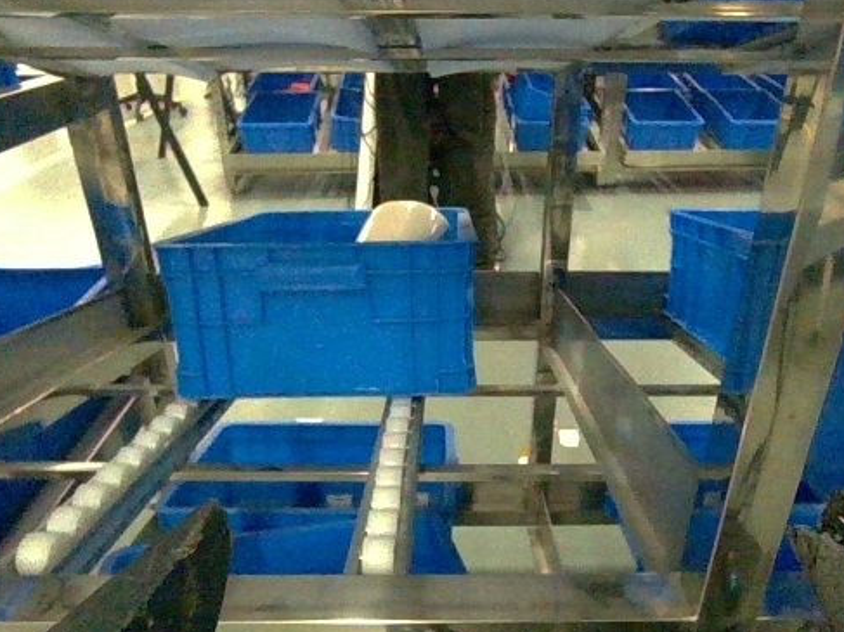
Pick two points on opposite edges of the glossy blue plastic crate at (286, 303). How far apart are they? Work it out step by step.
True size ≈ 30.1 cm
Edge pixels: (169, 305), (473, 300)
Apparent size = √((473 - 169)² + (305 - 300)²) = 304 px
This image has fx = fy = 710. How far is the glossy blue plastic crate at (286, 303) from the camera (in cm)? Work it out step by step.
Distance = focal length · true size / apparent size = 710 · 30.1 / 304 = 70.3 cm
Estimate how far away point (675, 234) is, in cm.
103.7
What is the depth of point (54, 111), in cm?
85.4
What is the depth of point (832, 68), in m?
0.27
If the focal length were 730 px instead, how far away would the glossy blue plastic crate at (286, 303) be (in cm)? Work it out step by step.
Distance = focal length · true size / apparent size = 730 · 30.1 / 304 = 72.3 cm
